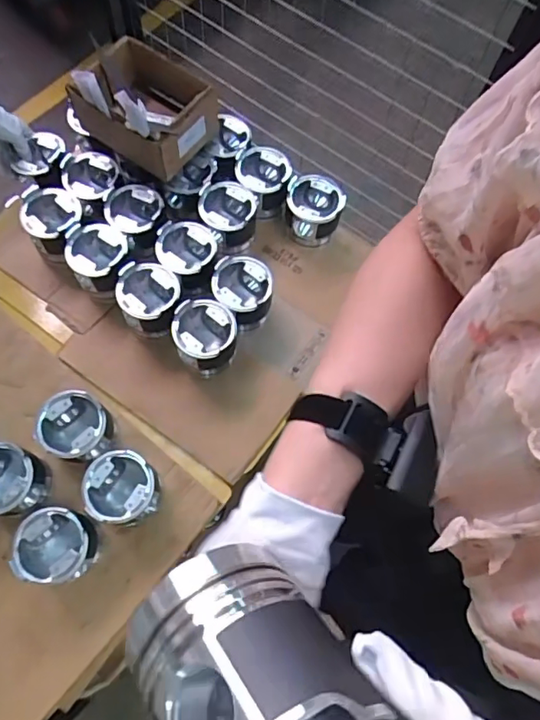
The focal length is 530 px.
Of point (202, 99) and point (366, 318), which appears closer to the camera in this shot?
point (366, 318)

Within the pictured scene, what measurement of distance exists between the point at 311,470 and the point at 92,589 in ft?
2.064

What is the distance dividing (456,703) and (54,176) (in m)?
0.934

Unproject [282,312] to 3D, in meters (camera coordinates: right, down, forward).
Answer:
(0.023, -0.085, 0.952)

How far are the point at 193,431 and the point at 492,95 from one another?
67.7 cm

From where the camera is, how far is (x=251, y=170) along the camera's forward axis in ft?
3.235

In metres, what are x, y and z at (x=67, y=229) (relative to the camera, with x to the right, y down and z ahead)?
(-0.331, -0.212, 0.872)

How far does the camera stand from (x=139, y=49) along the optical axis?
88.4 centimetres

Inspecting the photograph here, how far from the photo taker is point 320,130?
0.843 metres

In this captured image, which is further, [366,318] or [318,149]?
[318,149]

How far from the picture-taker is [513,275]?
0.764 feet

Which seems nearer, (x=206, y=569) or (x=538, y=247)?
(x=538, y=247)

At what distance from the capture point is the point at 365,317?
1.357ft

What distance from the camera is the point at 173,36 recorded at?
3.014ft

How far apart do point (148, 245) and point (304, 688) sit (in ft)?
2.631

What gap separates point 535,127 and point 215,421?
711 millimetres

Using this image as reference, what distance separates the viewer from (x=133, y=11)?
3.286ft

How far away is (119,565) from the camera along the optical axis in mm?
823

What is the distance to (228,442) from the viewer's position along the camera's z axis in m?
0.874

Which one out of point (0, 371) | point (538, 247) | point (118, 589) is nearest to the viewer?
point (538, 247)

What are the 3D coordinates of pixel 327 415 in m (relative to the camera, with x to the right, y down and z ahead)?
(0.038, 0.037, 0.351)

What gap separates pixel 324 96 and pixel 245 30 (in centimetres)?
16.8

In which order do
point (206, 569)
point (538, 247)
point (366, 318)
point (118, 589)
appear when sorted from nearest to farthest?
point (538, 247)
point (206, 569)
point (366, 318)
point (118, 589)
